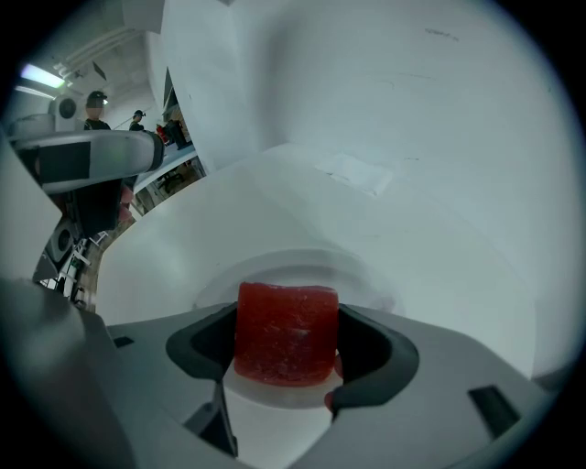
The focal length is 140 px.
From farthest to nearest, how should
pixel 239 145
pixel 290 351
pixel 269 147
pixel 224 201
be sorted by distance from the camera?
1. pixel 239 145
2. pixel 269 147
3. pixel 224 201
4. pixel 290 351

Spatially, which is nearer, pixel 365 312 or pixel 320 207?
pixel 365 312

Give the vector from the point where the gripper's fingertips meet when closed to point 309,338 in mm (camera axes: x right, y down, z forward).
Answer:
(19, 17, -27)

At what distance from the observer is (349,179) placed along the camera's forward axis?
0.762 feet

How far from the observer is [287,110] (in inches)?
11.92

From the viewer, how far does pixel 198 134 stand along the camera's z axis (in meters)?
0.538

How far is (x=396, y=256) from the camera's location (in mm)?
145

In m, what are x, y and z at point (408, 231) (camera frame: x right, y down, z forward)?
(0.164, -0.004, 0.162)

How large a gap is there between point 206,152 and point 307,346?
2.885 ft

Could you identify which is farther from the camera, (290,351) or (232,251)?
(232,251)

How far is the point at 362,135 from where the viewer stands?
224mm

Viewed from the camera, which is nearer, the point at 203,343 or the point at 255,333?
the point at 203,343

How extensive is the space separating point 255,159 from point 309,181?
0.172 meters

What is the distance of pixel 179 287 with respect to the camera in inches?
5.25

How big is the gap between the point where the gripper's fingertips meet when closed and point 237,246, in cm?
9.4

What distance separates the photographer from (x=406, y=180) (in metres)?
0.211

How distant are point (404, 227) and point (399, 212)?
3.0 centimetres

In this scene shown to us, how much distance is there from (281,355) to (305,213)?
0.542 ft

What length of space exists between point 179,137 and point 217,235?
1004 millimetres

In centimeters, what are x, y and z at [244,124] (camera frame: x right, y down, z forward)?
(-19.2, -43.4, 44.4)

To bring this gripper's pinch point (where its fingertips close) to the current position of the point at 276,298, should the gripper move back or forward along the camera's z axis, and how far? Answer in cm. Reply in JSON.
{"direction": "back", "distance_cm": 1.8}

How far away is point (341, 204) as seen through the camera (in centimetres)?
20.0

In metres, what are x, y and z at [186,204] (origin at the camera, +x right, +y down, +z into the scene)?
(-0.207, -0.058, 0.228)

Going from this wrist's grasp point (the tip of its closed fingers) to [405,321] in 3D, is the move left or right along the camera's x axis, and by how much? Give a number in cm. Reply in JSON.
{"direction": "right", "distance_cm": 7.2}

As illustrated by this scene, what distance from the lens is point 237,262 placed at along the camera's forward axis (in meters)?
0.153

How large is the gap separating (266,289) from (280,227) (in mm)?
103

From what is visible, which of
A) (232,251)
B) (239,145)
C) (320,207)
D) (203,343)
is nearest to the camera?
(203,343)
